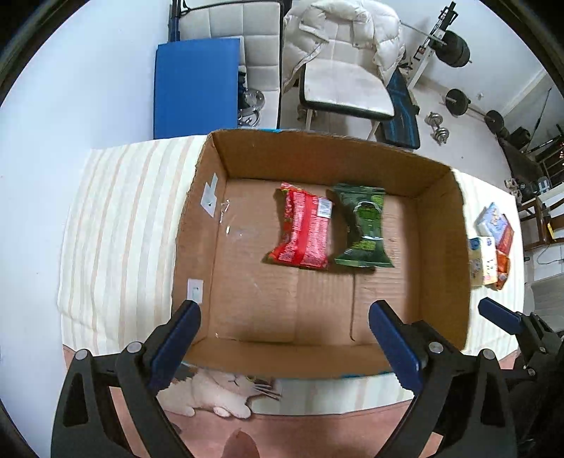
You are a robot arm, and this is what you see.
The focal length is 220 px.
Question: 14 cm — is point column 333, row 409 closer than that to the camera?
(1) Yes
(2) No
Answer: 2

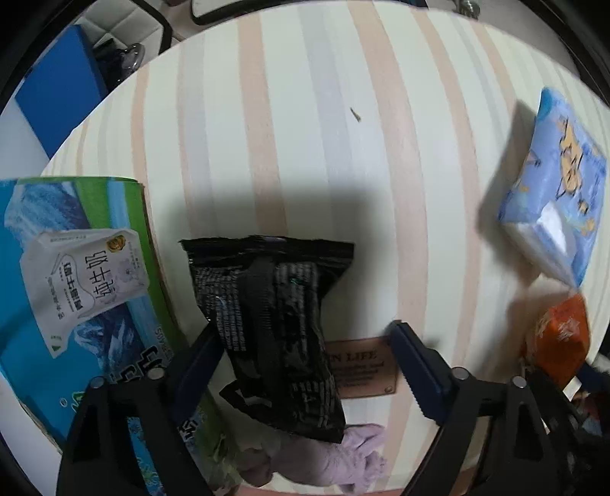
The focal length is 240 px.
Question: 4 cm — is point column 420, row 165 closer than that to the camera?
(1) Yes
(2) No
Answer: 2

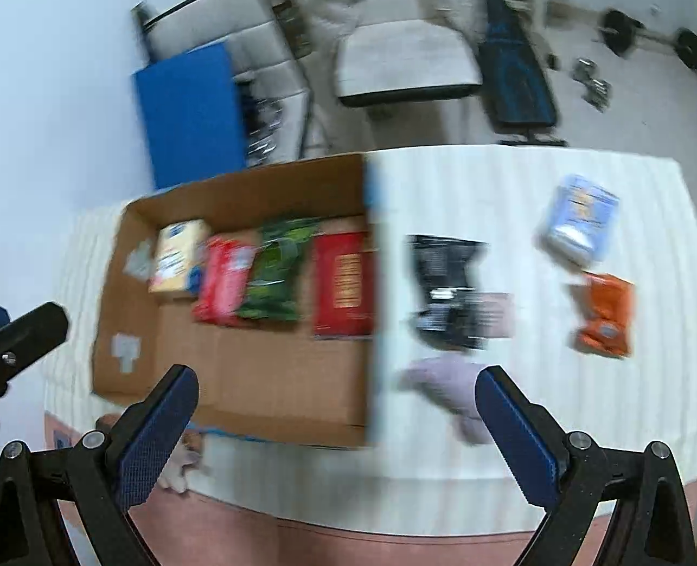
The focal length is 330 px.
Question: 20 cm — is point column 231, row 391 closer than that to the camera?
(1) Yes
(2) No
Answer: 2

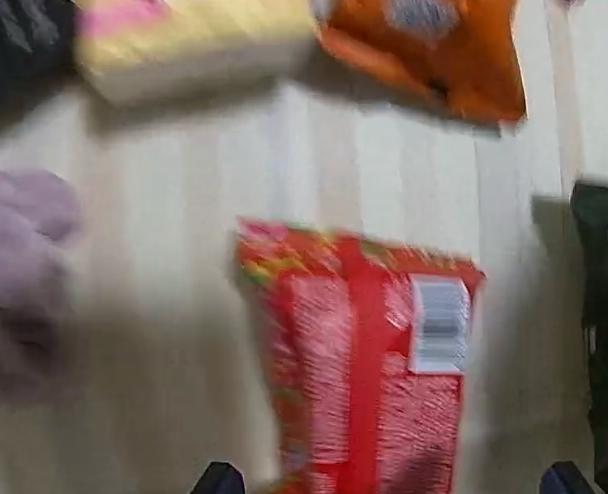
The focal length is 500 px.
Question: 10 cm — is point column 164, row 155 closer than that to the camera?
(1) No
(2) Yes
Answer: 1

